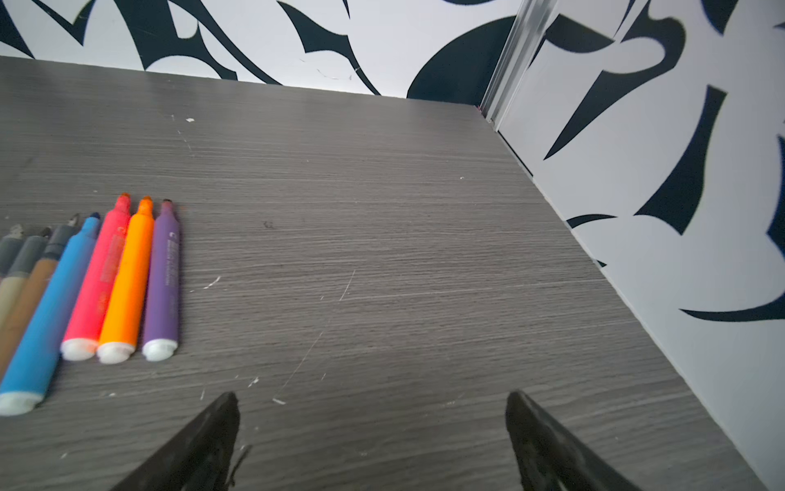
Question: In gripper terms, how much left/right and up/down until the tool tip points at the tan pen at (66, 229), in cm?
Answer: left: 22 cm, up: 1 cm

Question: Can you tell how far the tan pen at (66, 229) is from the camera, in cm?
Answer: roughly 19 cm

